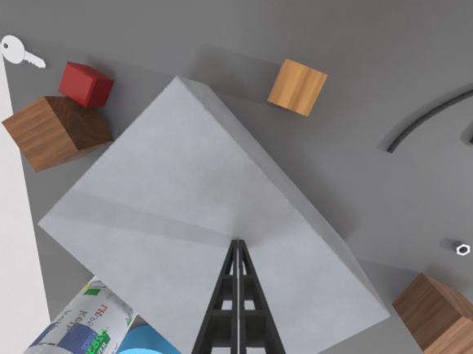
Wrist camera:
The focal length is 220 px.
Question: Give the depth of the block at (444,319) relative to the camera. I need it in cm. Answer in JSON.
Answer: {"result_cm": 16.9}

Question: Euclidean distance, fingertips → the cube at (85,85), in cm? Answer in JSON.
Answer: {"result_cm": 15.4}

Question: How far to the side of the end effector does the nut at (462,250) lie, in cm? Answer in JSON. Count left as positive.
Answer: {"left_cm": -19.1}

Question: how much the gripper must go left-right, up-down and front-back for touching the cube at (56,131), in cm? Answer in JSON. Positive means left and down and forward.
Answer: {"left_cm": 12.6, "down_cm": -5.8, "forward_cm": 4.4}

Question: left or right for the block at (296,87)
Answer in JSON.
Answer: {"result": "right"}

